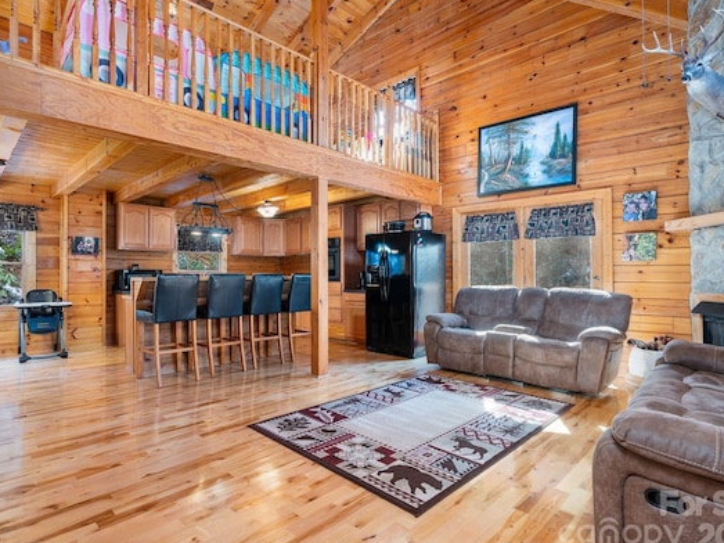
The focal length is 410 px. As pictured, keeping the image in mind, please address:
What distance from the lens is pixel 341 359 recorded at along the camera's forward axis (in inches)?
207

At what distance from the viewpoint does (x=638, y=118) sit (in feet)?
14.4

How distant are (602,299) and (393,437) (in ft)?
8.58

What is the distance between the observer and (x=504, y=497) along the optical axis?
1990 millimetres

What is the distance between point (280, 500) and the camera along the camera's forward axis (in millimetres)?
1958

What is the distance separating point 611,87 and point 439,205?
7.95ft

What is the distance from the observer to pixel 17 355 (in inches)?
219

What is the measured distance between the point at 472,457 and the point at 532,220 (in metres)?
3.53

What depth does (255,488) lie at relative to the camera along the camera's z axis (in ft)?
6.79

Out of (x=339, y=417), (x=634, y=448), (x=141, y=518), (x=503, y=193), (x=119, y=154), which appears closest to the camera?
(x=634, y=448)

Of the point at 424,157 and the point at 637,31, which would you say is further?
the point at 424,157

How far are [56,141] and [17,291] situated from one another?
2950 mm

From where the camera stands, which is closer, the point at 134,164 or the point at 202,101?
the point at 202,101

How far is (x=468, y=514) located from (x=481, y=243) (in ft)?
13.9

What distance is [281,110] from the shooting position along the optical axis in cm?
396

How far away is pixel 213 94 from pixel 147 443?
273 centimetres

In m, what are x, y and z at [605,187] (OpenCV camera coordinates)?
(2.70, -0.93, 4.59)

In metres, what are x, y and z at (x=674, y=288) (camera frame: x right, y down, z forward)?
(3.13, 0.18, 4.14)

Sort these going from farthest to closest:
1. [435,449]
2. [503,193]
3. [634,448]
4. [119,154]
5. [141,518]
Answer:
[503,193]
[119,154]
[435,449]
[141,518]
[634,448]

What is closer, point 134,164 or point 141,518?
point 141,518

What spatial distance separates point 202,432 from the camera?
109 inches

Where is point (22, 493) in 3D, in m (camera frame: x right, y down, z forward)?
(-1.67, 1.09, 2.00)

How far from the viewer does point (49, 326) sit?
208 inches
